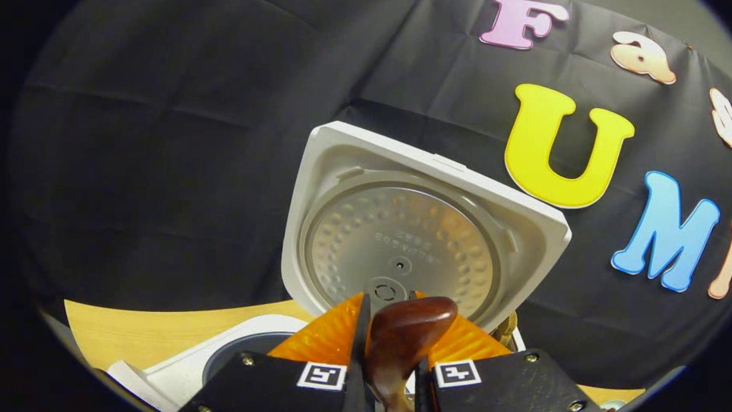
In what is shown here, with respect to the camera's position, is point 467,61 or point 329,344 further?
point 467,61

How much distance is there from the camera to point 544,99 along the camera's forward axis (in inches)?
19.30

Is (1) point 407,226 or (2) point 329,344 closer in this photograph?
(2) point 329,344

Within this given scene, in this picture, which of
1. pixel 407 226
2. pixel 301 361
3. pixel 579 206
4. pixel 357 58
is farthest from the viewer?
pixel 357 58

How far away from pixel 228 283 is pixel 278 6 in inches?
44.82

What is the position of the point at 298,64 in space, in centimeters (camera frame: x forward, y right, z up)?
(69.4, -22.6, 50.5)

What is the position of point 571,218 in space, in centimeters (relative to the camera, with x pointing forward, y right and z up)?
(45.8, 46.8, -4.3)

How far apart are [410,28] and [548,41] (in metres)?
0.479

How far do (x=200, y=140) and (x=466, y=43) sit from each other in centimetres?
88.7

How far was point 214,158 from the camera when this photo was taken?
0.693 metres

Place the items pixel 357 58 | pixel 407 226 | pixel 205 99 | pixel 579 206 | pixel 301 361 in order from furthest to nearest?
pixel 357 58, pixel 205 99, pixel 579 206, pixel 407 226, pixel 301 361

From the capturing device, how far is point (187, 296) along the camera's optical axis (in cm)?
79.3

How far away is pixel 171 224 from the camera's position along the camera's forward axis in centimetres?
67.0

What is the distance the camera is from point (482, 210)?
153 millimetres

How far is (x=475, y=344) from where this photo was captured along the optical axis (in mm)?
83

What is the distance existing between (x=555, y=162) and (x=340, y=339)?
62.4 centimetres

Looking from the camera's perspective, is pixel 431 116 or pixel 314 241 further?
pixel 431 116

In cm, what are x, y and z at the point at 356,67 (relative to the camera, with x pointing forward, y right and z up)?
(78.4, -4.2, 54.3)

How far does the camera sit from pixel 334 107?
33.21 inches

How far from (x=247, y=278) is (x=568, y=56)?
1408mm

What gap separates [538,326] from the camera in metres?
0.468

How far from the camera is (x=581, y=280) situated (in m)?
0.425

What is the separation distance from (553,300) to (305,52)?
106.4cm
